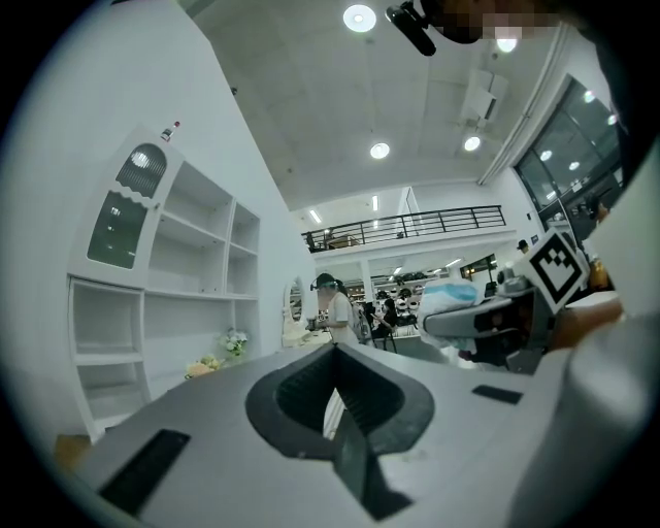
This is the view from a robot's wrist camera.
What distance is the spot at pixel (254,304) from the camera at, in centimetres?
approximately 101.6 cm

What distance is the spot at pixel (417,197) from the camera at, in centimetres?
approximately 480.3 cm

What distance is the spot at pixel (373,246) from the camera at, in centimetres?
approximately 450.7 cm

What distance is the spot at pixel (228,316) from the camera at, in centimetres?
approximately 99.8 cm

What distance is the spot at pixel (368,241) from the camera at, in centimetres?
approximately 488.3 cm

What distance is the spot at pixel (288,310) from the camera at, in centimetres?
approximately 176.5 cm

